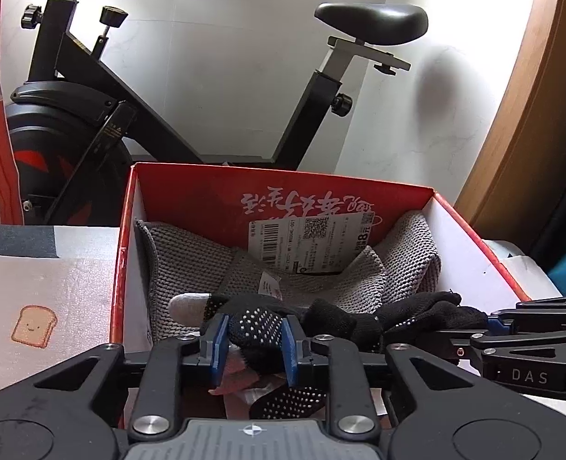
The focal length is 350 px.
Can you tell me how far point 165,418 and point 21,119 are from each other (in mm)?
762

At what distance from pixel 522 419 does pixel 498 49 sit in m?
0.720

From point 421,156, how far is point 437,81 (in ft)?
0.616

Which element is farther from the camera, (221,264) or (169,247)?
(221,264)

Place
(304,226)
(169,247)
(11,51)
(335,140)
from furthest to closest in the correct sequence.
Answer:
(335,140)
(11,51)
(304,226)
(169,247)

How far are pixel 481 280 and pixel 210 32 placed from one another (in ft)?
2.887

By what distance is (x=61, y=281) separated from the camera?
0.968ft

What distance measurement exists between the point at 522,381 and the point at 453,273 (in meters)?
0.183

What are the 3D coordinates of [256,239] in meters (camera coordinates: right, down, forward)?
(-0.025, 0.009, 0.324)

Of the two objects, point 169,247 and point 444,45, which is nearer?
point 169,247

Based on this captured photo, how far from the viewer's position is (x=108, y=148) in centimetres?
63.7

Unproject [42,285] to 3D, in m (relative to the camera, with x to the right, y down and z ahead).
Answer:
(-0.238, 0.054, 0.283)

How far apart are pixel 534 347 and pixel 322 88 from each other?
26.99 inches

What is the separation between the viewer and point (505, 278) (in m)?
0.263

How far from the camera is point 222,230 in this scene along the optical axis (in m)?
0.308

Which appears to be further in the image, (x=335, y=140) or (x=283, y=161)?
(x=335, y=140)

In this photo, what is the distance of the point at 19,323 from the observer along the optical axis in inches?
9.49

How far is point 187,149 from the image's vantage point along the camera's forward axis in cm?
72.9

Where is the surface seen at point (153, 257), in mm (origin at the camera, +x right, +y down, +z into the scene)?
(-90, 19, 231)

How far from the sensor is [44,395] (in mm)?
57

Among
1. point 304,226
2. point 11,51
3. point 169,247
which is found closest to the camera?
point 169,247

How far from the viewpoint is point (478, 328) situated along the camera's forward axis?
0.650ft

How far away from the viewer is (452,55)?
0.651 meters
